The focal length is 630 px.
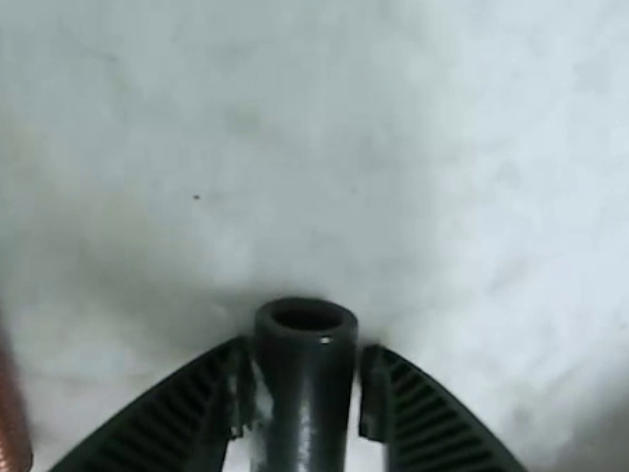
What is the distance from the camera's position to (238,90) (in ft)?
0.370

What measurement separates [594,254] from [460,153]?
35mm

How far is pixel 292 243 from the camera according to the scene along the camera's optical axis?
123 millimetres

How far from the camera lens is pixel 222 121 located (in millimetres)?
114

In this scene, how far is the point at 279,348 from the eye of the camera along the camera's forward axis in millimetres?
115

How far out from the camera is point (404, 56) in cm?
11.4

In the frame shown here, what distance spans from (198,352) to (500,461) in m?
0.063

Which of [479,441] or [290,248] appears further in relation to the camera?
[290,248]

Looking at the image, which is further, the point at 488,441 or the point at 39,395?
the point at 39,395

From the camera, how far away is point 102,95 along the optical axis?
0.112m

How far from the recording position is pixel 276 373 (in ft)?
0.382

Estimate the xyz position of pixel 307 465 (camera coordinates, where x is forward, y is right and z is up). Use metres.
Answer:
(0.120, -0.001, -0.044)

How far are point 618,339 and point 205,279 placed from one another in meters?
0.087

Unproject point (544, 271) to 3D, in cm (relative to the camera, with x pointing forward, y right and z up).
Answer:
(12.9, 4.6, -0.7)

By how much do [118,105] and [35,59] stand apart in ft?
0.050

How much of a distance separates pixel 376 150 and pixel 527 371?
5.9 centimetres

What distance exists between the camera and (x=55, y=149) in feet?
0.374

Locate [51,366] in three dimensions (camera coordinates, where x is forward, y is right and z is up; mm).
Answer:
(127, -54, -27)

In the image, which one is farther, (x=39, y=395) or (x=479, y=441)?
(x=39, y=395)

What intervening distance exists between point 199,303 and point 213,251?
0.038ft

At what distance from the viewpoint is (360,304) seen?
0.129m
